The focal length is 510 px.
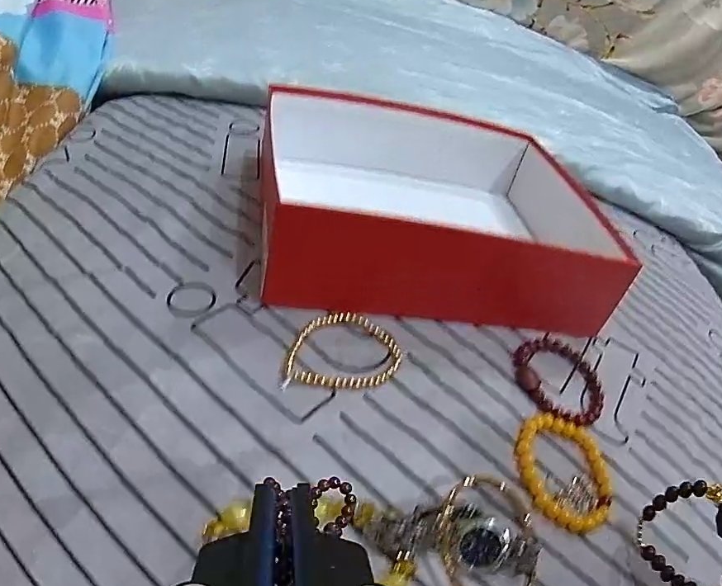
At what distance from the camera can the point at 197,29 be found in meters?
0.56

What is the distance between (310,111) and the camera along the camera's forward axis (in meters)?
0.38

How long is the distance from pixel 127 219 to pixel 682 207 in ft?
2.00

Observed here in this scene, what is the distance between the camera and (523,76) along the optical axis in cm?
77.8

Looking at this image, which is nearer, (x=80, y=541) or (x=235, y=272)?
(x=80, y=541)

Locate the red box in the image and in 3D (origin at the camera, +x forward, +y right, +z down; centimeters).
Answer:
(431, 276), at (26.7, 3.7, -0.9)

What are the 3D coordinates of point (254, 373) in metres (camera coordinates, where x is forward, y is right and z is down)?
(0.232, -0.050, 0.037)

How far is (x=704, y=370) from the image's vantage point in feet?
1.12

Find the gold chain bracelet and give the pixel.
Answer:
(344, 355)

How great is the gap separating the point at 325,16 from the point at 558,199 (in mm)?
563

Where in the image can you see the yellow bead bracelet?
(563, 479)

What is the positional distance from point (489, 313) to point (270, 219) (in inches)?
5.41

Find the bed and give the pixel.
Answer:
(84,359)

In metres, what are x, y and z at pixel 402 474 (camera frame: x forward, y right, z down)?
(0.214, 0.020, 0.079)

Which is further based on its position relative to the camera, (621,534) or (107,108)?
(107,108)

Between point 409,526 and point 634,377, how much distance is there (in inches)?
8.37

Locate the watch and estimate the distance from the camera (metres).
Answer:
(489, 549), 0.186 metres

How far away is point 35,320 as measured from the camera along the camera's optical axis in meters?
0.22

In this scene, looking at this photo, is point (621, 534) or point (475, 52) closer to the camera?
point (621, 534)

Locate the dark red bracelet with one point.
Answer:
(559, 381)

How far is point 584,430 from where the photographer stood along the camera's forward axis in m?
0.26

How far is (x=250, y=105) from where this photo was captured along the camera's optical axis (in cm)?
46.7

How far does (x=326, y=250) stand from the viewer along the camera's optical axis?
246mm
